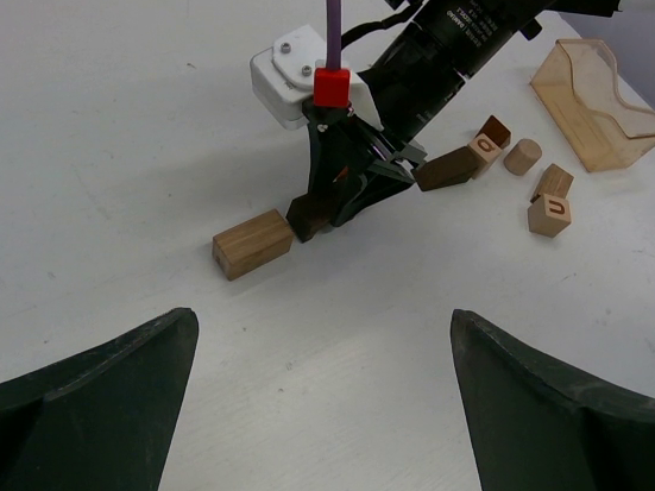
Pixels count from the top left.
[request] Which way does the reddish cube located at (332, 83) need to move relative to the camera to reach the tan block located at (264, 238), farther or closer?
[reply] farther
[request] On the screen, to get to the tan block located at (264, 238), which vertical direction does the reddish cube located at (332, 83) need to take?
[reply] down
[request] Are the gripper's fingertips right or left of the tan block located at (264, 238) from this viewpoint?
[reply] right
